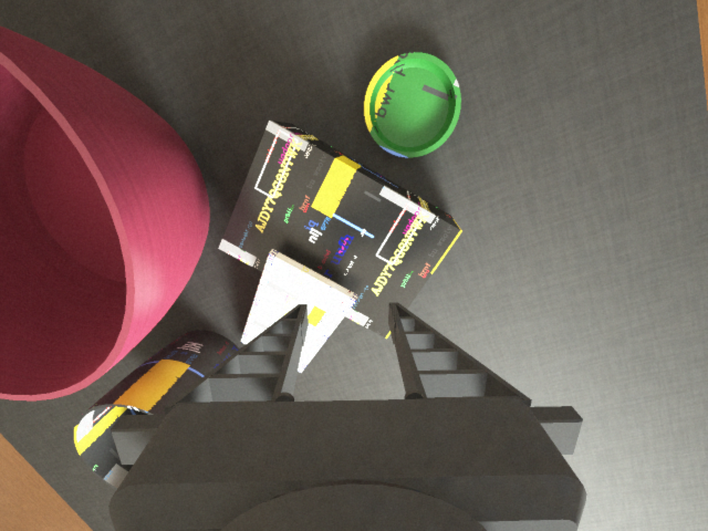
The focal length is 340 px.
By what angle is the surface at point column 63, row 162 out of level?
0 deg

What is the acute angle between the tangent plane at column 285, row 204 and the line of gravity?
90 deg

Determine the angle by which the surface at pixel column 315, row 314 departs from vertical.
65 deg

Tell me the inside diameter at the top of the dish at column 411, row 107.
5 centimetres

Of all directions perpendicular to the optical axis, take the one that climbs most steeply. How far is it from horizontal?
22 deg

